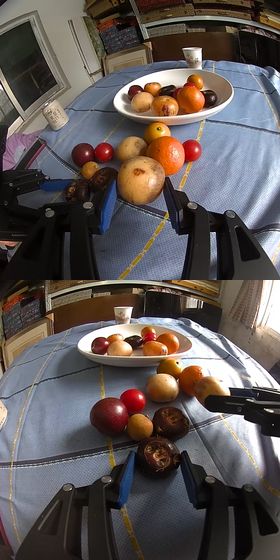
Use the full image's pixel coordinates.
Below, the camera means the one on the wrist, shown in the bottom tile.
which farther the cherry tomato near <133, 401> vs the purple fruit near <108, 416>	The cherry tomato.
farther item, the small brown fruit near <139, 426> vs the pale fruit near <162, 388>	The pale fruit.
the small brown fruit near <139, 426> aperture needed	2.7 cm.
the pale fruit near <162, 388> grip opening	4.3 cm.
